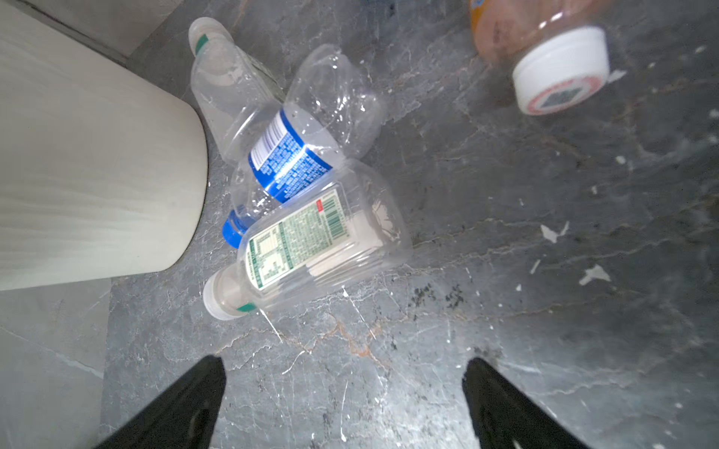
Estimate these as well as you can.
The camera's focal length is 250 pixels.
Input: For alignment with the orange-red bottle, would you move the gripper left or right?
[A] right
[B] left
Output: A
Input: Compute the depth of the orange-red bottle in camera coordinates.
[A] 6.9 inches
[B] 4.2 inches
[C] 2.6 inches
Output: B
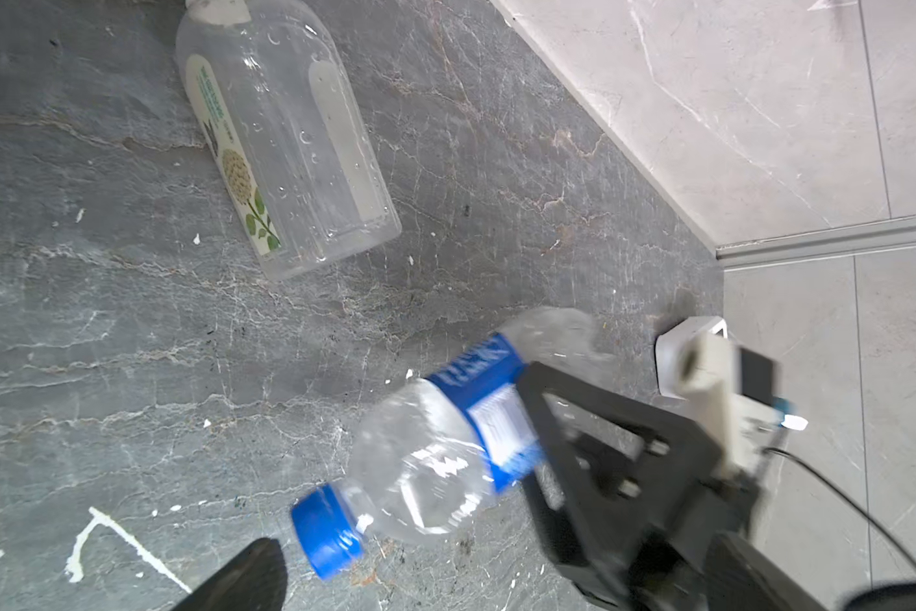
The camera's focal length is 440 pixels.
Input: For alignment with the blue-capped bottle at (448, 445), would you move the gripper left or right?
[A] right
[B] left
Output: B
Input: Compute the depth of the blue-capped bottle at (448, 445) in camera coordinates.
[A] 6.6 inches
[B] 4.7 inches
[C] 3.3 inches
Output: A
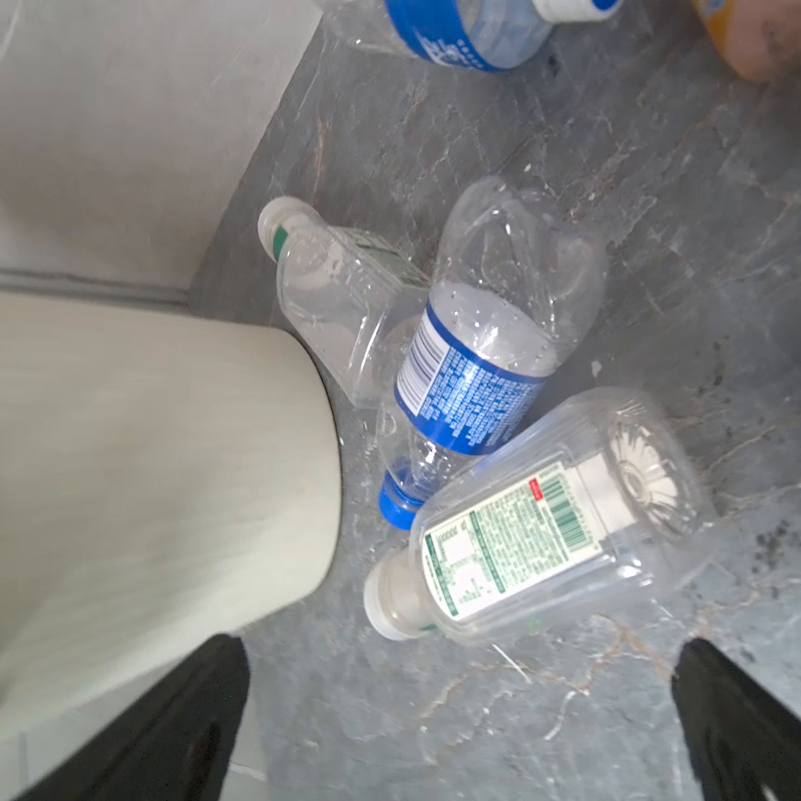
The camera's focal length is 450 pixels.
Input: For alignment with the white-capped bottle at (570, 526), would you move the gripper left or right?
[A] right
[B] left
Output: A
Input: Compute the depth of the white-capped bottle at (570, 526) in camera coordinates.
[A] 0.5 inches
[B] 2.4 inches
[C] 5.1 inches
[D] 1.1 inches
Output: C
